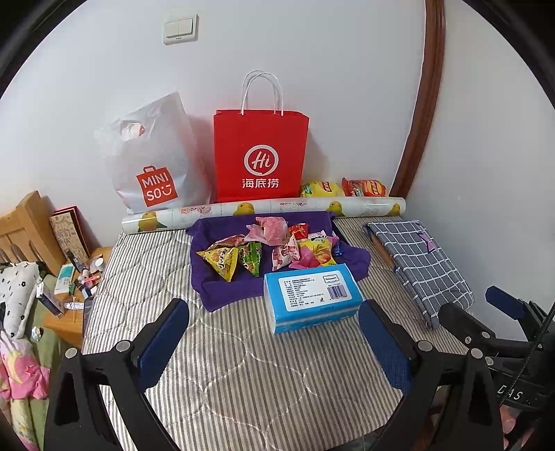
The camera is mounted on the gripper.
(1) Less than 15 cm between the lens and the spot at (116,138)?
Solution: no
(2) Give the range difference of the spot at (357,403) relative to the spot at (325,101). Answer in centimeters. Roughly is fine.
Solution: -28
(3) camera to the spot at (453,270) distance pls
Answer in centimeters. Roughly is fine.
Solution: 44
